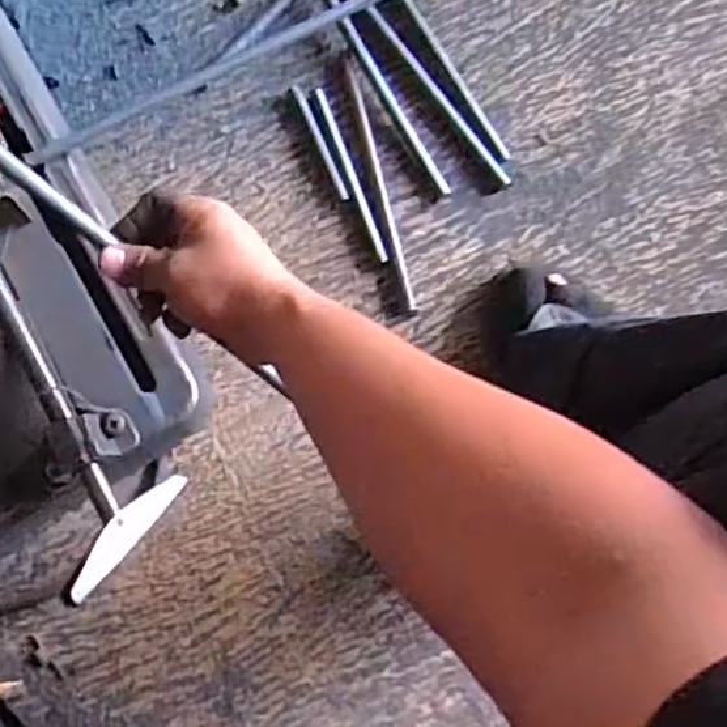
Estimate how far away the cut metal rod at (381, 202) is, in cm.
71.3
